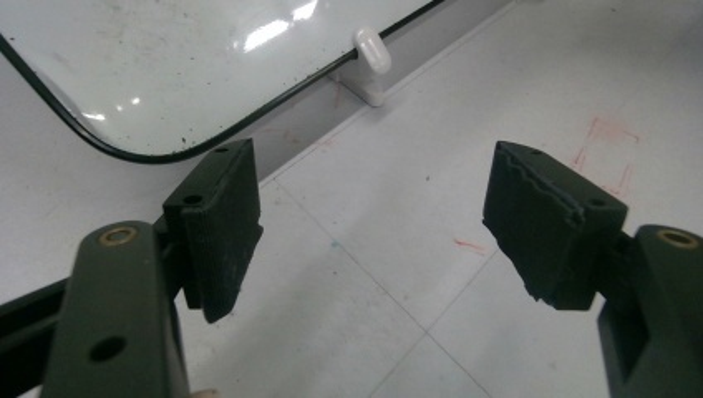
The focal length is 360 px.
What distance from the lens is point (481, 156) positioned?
0.587 feet

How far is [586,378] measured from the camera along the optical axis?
13.1cm

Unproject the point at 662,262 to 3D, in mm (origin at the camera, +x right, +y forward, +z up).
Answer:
(57, 65, -12)

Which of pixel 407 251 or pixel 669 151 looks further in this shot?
pixel 669 151

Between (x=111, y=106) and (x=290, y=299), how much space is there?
0.093 m

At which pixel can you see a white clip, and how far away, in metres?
[373,57], 0.164 metres

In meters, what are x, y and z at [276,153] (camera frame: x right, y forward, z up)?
(-0.036, 0.173, 0.022)

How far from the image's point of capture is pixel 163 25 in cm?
12.7

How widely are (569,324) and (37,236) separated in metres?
0.218

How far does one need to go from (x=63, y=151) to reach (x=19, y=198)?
27 millimetres

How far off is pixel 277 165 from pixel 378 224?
0.056 meters

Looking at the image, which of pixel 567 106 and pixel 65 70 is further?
pixel 567 106

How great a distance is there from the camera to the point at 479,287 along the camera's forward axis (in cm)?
14.6

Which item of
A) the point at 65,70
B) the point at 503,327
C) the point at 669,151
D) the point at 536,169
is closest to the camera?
the point at 536,169

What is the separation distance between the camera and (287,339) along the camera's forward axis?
13.2 centimetres

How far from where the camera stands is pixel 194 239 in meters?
0.078

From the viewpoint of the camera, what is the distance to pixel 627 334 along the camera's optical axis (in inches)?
2.66

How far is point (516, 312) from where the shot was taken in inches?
5.59
